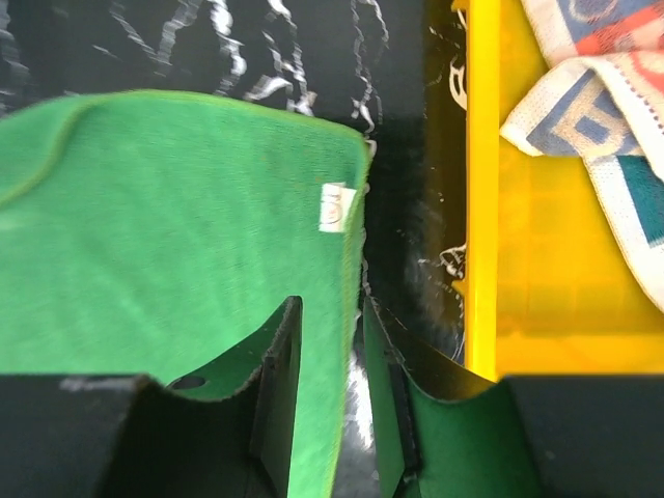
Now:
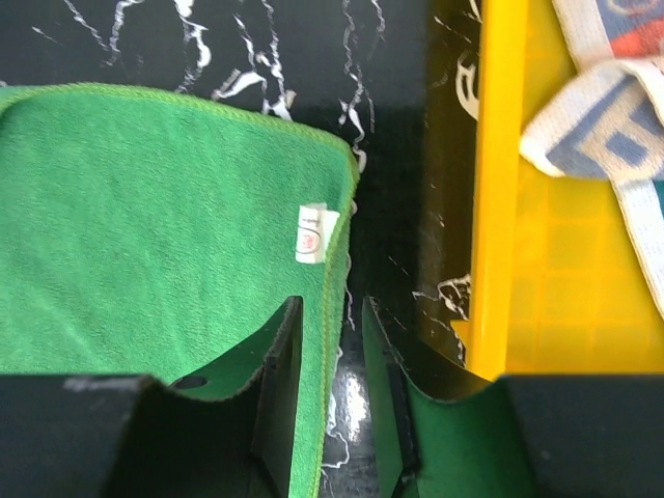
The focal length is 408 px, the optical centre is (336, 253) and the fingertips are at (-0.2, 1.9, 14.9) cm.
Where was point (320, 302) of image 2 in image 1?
[339, 270]
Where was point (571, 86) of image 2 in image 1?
[543, 80]
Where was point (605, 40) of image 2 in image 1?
[570, 42]
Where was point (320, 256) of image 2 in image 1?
[340, 227]
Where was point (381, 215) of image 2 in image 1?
[390, 193]
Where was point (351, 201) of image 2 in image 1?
[365, 182]
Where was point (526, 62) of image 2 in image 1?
[504, 61]
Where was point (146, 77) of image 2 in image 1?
[190, 83]
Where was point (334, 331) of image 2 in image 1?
[353, 294]
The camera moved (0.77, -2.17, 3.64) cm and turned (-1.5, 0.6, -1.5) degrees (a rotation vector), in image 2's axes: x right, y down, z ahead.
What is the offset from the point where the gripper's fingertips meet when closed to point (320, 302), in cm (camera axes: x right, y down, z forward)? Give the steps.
In image 1: (339, 270)
Lens distortion: small
Corrected for the turn = (339, 270) rotated by (1.5, -0.6, 1.5) degrees = (334, 259)
Parallax in y = 259 - 302 = -43 px
Pixels from centre = 259 - 253 = 6 px
Depth = (focal length * move down - pixels from centre * move ahead) / parallax = (408 * (-2.17) - 6 * 3.64) / (-43) = (-885.36 - 21.84) / (-43) = -907.2 / (-43) = 21.1 cm
Right of the camera = (x - centre x) * depth / focal length = (320 - 336) * 21.1 / 408 = -0.8 cm
Down from the camera = (y - centre y) * depth / focal length = (302 - 253) * 21.1 / 408 = 2.5 cm
Offset = (right, down, depth) - fingertips = (-0.8, 2.5, 21.1) - (-0.2, 1.9, 14.9) = (-0.6, 0.6, 6.2) cm
Between the fingers? no
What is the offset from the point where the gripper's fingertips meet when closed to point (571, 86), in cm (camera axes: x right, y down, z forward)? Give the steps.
In image 1: (543, 80)
Lens distortion: small
Corrected for the turn = (543, 80) rotated by (1.5, -0.6, 1.5) degrees = (545, 74)
Parallax in x = 545 - 571 = -26 px
Pixels from centre = 545 - 336 = 209 px
Depth = (focal length * move right - pixels from centre * move ahead) / parallax = (408 * 0.77 - 209 * 3.64) / (-26) = (314.16 - 760.76) / (-26) = -446.6 / (-26) = 17.2 cm
Right of the camera ~ 10.1 cm
Down from the camera ~ -7.1 cm
Offset = (right, down, depth) - fingertips = (10.1, -7.1, 17.2) - (-0.2, 1.9, 14.9) = (10.3, -9.0, 2.3) cm
Between the fingers? no
